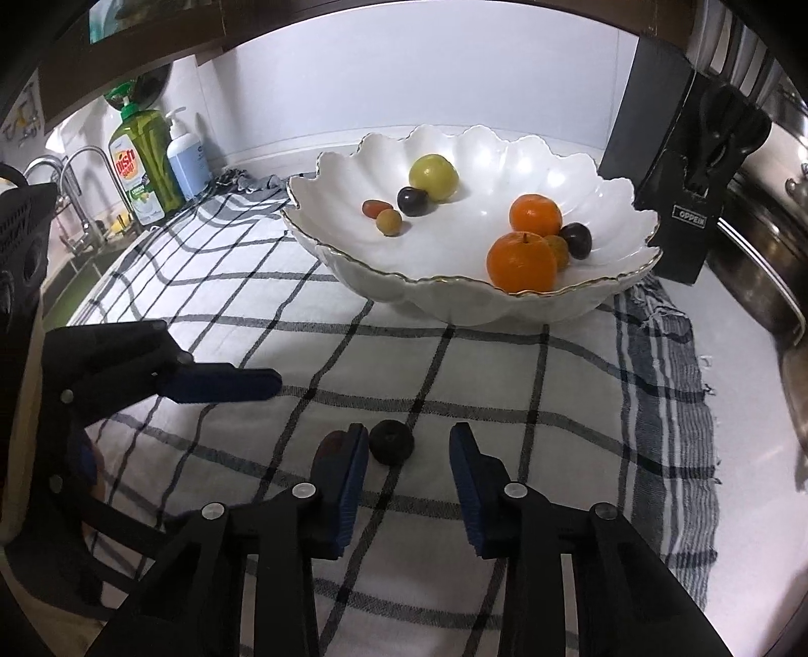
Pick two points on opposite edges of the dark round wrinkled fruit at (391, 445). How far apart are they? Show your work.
Real size: about 2.3 cm
Opposite edges: (391, 419), (391, 467)
Size in the image = 467 - 419 = 48 px
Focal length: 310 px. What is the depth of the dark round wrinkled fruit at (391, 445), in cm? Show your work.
Depth = focal length * real size / size in the image = 310 * 2.3 / 48 = 14.9 cm
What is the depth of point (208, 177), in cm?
37.8
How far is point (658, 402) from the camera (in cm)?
14.6
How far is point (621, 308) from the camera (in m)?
0.193
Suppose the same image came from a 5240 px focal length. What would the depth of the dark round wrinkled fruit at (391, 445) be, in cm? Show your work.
Depth = focal length * real size / size in the image = 5240 * 2.3 / 48 = 251.1 cm
